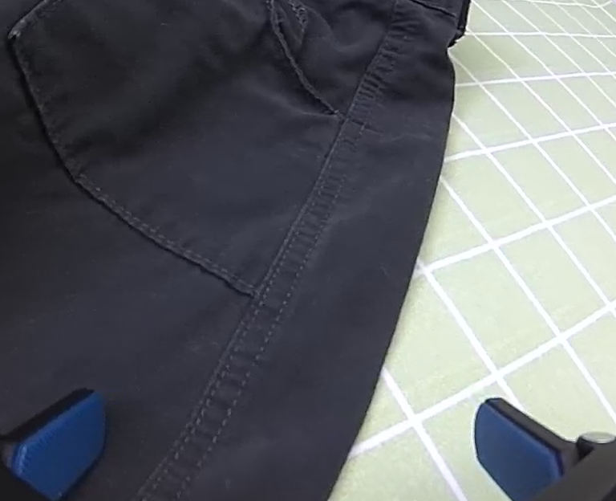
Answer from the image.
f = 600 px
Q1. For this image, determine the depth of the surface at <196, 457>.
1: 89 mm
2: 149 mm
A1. 2

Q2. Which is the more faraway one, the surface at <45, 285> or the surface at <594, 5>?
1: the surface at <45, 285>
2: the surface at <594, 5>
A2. 2

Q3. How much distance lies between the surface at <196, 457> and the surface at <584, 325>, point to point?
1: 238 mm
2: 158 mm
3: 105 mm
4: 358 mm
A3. 2

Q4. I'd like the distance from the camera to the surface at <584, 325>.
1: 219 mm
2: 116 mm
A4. 1

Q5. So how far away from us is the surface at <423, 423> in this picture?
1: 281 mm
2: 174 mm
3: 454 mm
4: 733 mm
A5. 2

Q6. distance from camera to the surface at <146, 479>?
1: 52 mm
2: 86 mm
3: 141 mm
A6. 3

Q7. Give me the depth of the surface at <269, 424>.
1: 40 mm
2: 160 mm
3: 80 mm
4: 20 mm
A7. 2

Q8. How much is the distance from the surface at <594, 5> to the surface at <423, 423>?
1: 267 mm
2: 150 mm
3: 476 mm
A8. 3

